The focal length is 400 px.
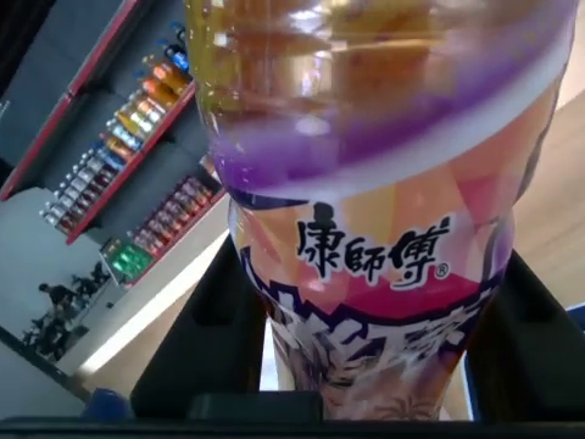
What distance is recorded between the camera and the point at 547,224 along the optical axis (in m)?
0.315

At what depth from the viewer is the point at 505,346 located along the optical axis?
7.5 centimetres

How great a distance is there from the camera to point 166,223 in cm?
197.0

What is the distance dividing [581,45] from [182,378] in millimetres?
454

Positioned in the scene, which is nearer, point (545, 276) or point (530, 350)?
point (530, 350)

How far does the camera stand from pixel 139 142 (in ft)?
5.526

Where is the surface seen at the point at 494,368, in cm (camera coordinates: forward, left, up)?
(8.0, -4.2, -3.1)

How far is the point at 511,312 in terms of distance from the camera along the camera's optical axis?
7.9 centimetres

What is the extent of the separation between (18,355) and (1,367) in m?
0.028

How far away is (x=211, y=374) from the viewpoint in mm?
73

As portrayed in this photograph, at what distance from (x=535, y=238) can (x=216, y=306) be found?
31.5 centimetres

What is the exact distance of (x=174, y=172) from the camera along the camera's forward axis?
194.9cm

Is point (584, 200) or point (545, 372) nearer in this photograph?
point (545, 372)

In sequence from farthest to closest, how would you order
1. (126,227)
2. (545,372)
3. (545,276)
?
(126,227) → (545,276) → (545,372)

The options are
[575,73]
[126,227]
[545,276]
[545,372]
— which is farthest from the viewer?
[126,227]

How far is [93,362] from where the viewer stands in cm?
52.1

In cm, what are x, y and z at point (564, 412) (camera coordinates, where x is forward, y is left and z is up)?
(6.1, -4.4, -3.1)

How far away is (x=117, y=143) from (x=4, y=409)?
1.333 metres

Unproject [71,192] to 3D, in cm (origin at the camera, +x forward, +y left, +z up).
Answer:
(179.6, 93.4, 11.7)

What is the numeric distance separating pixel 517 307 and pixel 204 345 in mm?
65

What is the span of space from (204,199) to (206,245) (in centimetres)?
152.1

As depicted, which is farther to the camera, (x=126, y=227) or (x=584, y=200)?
(x=126, y=227)

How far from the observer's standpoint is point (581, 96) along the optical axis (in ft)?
1.222
